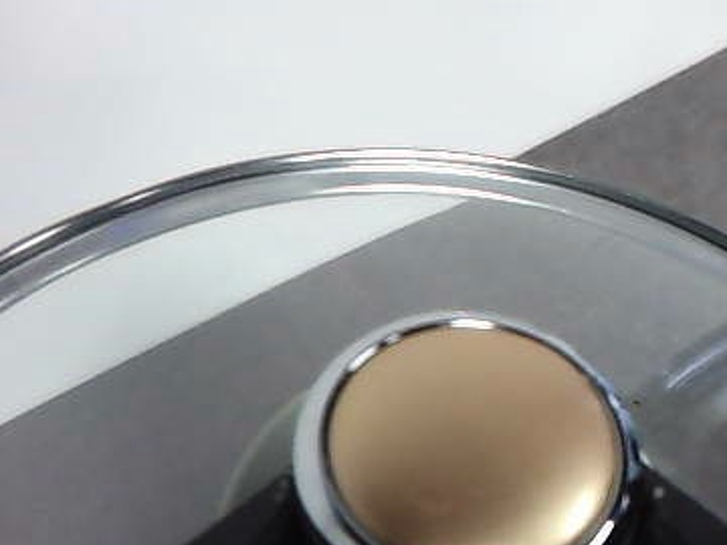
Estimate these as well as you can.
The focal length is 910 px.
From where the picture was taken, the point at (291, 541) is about 11.3 centimeters away.
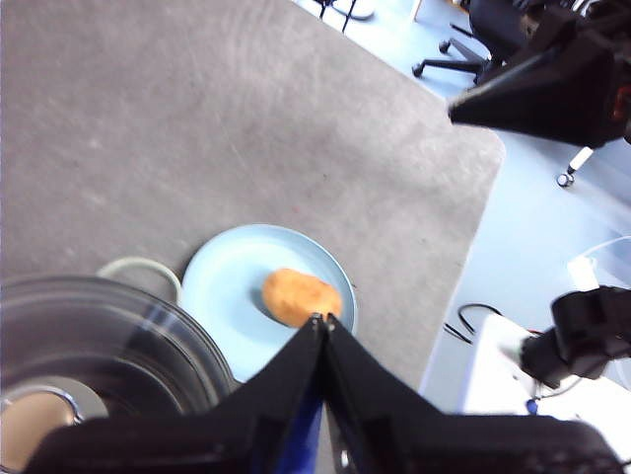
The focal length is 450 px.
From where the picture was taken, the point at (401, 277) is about 60.7 centimeters away.
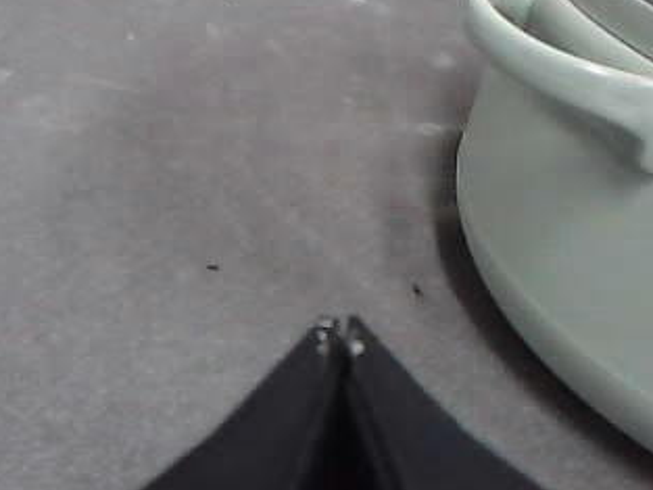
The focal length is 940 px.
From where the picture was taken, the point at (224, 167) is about 37.6 centimeters away.
